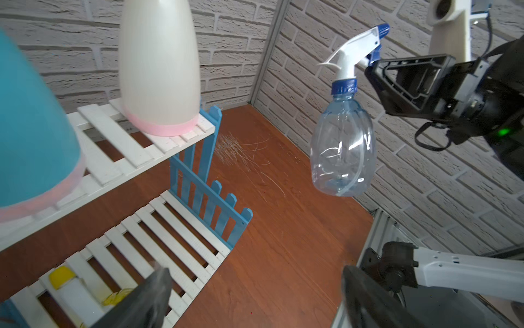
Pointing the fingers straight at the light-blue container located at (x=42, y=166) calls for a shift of 14 centimetres left and 4 centimetres up.
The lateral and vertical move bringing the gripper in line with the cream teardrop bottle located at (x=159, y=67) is 9 centimetres left and 9 centimetres up.
